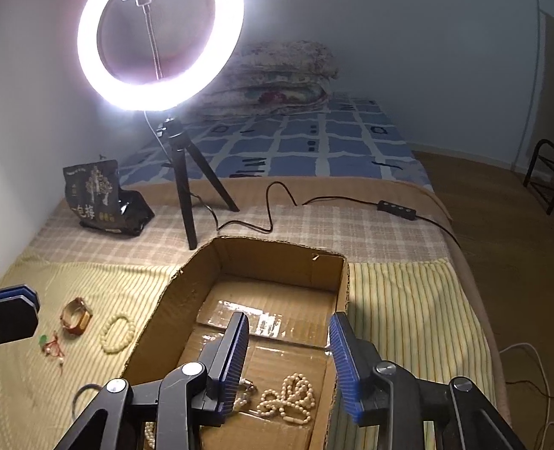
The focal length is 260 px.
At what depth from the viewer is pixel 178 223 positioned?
1.492 feet

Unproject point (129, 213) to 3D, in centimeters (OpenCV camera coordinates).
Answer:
(-26.6, -2.6, 42.2)

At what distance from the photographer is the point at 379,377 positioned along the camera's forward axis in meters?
0.066

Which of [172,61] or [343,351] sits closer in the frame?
[343,351]

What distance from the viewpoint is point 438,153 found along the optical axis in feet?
4.705

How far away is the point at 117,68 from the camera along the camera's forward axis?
279 mm

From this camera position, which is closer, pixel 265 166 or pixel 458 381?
pixel 458 381

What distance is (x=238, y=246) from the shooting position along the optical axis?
0.994 ft

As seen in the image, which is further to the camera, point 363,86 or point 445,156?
point 445,156

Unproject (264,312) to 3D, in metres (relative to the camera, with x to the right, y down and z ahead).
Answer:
(-0.015, 0.098, 0.283)

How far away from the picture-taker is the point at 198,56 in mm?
273

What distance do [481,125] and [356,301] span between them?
172.1 centimetres

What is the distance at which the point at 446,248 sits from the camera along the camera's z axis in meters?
0.335

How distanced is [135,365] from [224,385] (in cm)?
18.3

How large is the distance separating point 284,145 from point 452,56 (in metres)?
1.284

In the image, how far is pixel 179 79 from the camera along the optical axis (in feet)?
0.965

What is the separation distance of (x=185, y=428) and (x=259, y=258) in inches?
10.13

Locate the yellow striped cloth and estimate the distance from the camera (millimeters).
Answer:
[401, 309], 267 millimeters
